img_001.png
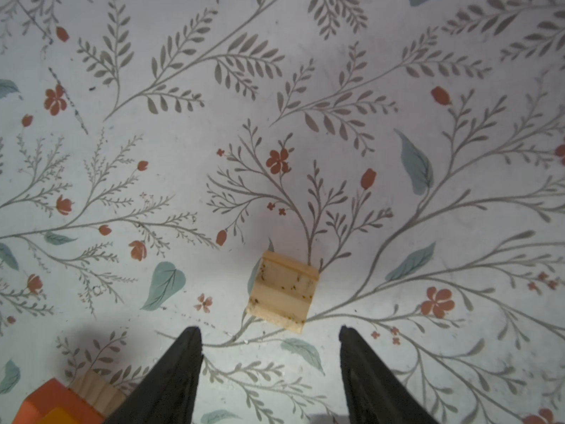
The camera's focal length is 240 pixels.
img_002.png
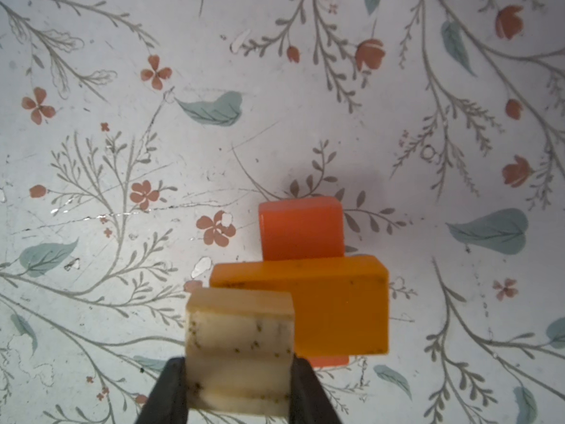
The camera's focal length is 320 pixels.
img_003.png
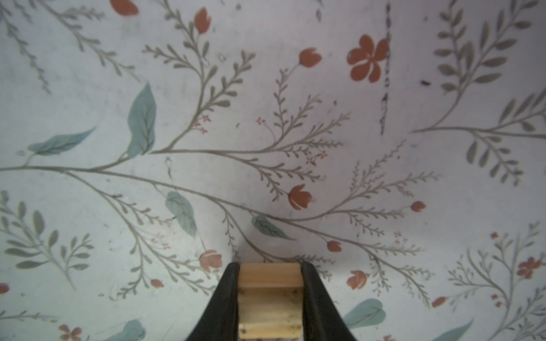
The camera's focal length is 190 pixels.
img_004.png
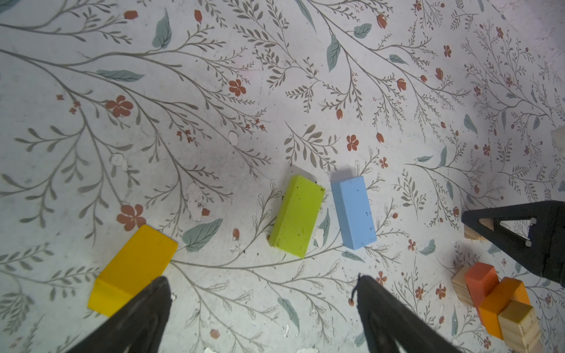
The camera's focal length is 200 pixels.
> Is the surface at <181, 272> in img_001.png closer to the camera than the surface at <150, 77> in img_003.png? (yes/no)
No.
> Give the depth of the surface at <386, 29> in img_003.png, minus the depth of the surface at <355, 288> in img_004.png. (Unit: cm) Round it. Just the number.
-12
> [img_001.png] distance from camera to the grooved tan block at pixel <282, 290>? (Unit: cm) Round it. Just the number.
12
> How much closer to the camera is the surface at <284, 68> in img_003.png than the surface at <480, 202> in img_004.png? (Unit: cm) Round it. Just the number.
19
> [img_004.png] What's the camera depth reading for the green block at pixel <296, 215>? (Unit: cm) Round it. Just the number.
17
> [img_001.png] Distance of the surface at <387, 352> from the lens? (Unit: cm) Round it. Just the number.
13
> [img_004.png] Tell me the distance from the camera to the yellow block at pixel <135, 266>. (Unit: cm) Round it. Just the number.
12
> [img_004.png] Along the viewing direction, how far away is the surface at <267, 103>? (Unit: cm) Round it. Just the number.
18
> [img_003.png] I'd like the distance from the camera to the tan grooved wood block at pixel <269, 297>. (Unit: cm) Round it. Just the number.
8
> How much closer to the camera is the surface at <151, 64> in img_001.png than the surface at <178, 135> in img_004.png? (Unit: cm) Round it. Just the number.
3
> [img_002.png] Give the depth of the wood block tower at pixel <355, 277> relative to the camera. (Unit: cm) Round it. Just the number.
11
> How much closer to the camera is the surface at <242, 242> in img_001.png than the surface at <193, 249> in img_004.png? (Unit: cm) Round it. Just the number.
2
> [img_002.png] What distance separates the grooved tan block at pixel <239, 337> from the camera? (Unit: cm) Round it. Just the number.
9
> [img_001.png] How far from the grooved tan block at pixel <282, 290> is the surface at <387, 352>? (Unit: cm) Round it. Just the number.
7
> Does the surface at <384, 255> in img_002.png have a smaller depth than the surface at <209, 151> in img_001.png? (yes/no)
No.
